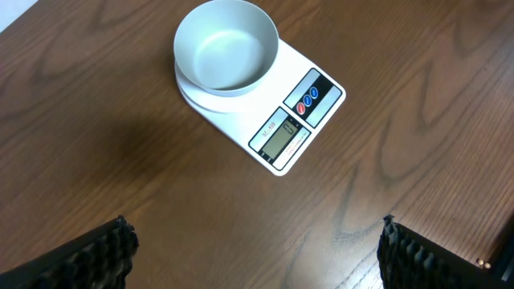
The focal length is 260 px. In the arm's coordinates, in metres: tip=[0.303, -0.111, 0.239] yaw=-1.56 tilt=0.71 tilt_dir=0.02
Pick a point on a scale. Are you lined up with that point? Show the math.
Scale: pixel (271, 119)
Where the gripper would land if lowered straight down: (259, 218)
Offset right in the picture: about 0.015 m
Offset up in the picture: about 0.126 m
Picture right, in the arm's axes = (cos(yaw), sin(yaw)) = (cos(-1.56), sin(-1.56)) = (0.011, -1.000)
Picture up, in the arm's axes = (-sin(yaw), cos(yaw)) = (1.000, 0.011)
Move = offset right * picture right + offset up * picture up = 0.015 * (0.011, -1.000) + 0.126 * (1.000, 0.011) = (0.126, -0.014) m
Goal = tip + move = (0.303, -0.111) + (0.126, -0.014) = (0.429, -0.125) m
Distance to move = sqrt(0.126^2 + (-0.014)^2) = 0.127 m
Lined up (within 0.02 m)? 0.127 >= 0.02, so no
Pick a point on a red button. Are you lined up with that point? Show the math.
Red button: pixel (300, 107)
Where the gripper would land if lowered straight down: (259, 218)
Offset right in the picture: about 0.055 m
Offset up in the picture: about 0.144 m
Picture right, in the arm's axes = (cos(yaw), sin(yaw)) = (cos(-1.56), sin(-1.56)) = (0.011, -1.000)
Picture up, in the arm's axes = (-sin(yaw), cos(yaw)) = (1.000, 0.011)
Move = offset right * picture right + offset up * picture up = 0.055 * (0.011, -1.000) + 0.144 * (1.000, 0.011) = (0.145, -0.053) m
Goal = tip + move = (0.303, -0.111) + (0.145, -0.053) = (0.448, -0.164) m
Distance to move = sqrt(0.145^2 + (-0.053)^2) = 0.154 m
Lined up (within 0.02 m)? 0.154 >= 0.02, so no
